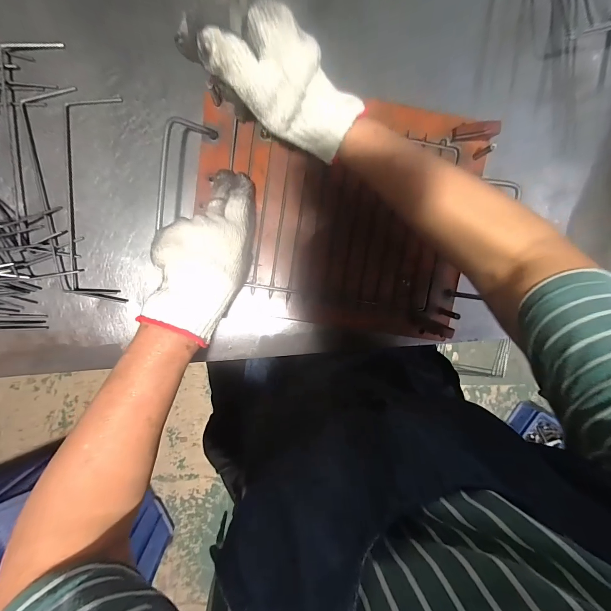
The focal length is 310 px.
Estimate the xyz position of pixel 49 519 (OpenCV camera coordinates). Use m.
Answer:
(-0.170, 0.142, 0.208)

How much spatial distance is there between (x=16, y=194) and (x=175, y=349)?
0.844ft

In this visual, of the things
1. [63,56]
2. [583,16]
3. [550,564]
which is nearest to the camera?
[550,564]

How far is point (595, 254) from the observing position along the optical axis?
382 millimetres

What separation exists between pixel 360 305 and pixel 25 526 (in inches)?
12.87

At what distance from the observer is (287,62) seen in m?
0.213

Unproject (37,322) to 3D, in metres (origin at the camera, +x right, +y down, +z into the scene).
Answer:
(-0.301, 0.019, 0.351)

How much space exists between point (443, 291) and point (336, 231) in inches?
5.68

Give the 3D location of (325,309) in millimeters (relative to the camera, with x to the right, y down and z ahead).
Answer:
(23, 5, 357)

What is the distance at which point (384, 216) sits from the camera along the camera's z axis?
346 millimetres

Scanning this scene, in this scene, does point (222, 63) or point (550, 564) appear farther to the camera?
point (222, 63)

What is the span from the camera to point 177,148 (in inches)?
13.11

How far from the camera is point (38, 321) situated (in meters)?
0.351

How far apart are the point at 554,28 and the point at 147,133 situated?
46.5 centimetres

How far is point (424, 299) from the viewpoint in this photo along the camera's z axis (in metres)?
0.367

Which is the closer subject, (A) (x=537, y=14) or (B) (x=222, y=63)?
(B) (x=222, y=63)

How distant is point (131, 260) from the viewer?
350 millimetres

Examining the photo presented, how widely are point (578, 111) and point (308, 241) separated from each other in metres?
0.348

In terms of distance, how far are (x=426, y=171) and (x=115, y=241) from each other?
0.325 metres

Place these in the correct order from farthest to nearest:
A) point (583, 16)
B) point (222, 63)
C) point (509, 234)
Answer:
point (583, 16)
point (509, 234)
point (222, 63)

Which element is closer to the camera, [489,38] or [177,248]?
[177,248]

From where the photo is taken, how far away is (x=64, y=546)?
20.3cm

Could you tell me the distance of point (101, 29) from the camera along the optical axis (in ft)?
1.051
